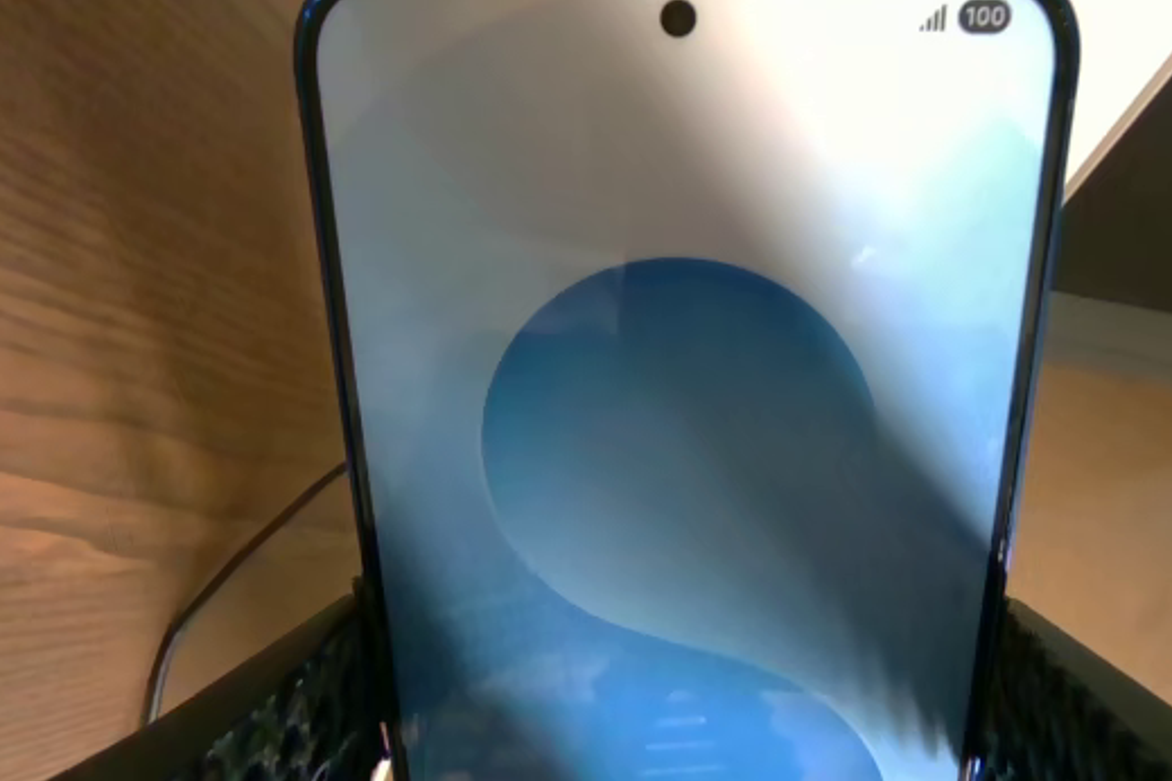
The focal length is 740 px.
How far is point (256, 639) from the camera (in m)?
0.35
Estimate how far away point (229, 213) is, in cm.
27.4
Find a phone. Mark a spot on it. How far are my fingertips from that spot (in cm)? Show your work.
Where the fingertips would meet: pixel (680, 639), depth ≈ 9.5 cm
Phone: pixel (685, 188), depth ≈ 7.4 cm
Ahead = object depth - fingertip depth = 7.4 - 9.5 = -2.1 cm
Right of the fingertips ≈ 0.1 cm
Down from the fingertips ≈ -5.3 cm
Total distance = √(ahead² + right² + down²) = √((-2.1)² + 0.1² + (-5.3)²) = 5.7 cm
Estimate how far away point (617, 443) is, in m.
0.08
